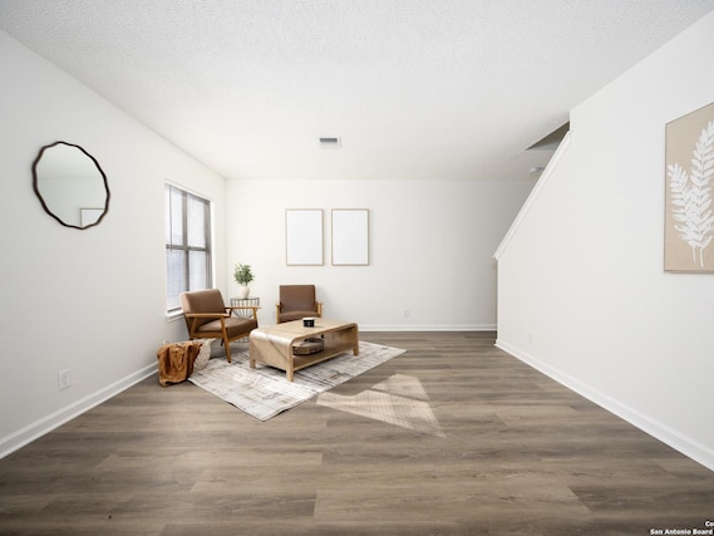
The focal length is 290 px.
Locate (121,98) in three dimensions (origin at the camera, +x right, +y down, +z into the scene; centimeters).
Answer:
(-209, -150, 258)

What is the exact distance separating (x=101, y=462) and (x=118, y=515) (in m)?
0.54

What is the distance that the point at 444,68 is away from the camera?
86.2 inches

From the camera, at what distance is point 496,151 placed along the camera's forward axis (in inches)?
152

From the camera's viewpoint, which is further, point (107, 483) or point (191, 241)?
point (191, 241)

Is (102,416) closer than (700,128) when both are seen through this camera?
No

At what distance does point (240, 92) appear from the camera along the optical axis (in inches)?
96.8

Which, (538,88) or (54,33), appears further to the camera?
(538,88)

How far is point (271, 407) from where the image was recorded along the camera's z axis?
236cm

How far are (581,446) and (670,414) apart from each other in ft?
2.08

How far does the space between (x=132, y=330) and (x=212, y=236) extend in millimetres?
2149

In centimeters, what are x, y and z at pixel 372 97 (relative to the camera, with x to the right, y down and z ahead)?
(13, -149, 256)

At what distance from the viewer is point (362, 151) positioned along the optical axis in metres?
3.81

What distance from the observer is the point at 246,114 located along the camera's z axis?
9.31 ft

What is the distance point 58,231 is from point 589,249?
4.29 m

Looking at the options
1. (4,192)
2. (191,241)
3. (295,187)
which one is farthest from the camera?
(295,187)

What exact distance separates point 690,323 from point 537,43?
6.65 ft

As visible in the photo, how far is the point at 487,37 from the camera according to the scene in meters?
1.88

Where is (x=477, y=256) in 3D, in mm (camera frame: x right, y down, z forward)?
(2146, -202, 5226)

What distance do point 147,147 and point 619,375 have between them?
16.0 feet

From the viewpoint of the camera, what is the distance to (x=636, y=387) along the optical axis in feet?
7.01

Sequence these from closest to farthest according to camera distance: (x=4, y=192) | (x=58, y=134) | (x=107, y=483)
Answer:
(x=107, y=483)
(x=4, y=192)
(x=58, y=134)

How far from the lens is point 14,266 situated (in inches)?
74.2
